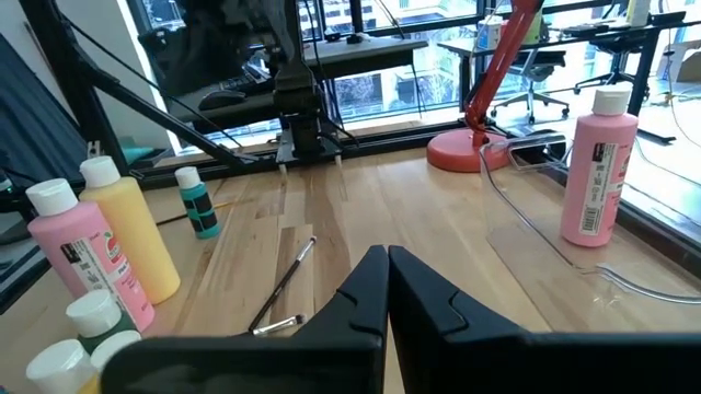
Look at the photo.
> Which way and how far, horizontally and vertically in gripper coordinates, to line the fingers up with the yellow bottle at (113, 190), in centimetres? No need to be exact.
left 24 centimetres, then down 6 centimetres
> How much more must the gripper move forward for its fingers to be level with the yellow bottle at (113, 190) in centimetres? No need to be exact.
22 centimetres
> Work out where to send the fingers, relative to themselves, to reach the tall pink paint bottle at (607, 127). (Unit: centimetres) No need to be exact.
right 22 centimetres, then up 0 centimetres, then forward 23 centimetres
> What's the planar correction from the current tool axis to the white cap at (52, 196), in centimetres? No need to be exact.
left 26 centimetres, then down 4 centimetres
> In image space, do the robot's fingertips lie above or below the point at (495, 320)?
above
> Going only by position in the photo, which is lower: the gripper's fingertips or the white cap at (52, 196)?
the gripper's fingertips
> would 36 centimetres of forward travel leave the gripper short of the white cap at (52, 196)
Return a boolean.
false
